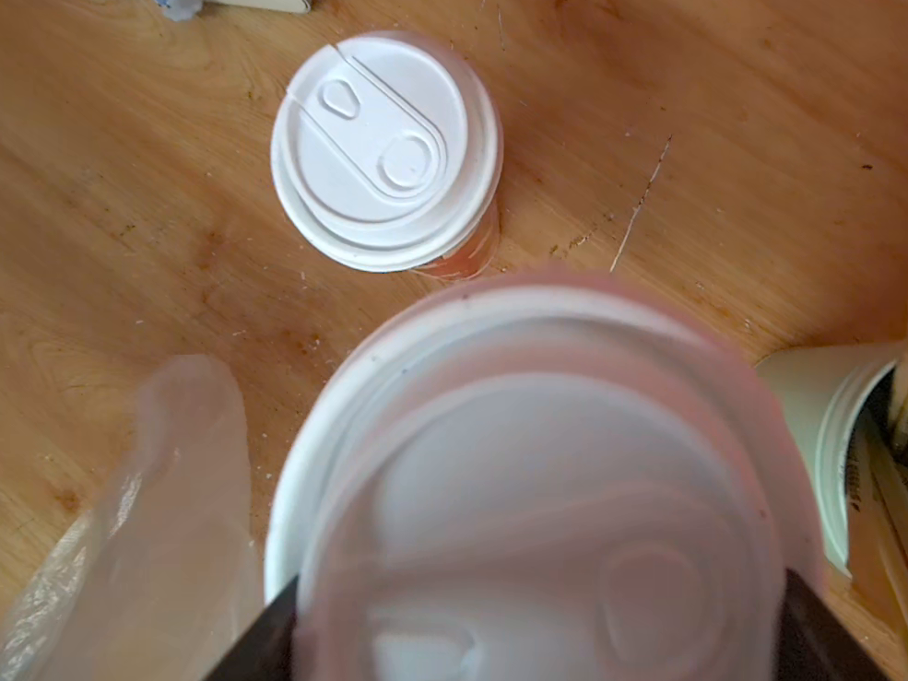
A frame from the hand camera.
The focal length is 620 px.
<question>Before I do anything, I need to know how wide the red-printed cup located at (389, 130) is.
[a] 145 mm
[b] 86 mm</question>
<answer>[b] 86 mm</answer>
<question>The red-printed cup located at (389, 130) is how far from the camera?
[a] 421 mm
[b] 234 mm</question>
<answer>[b] 234 mm</answer>
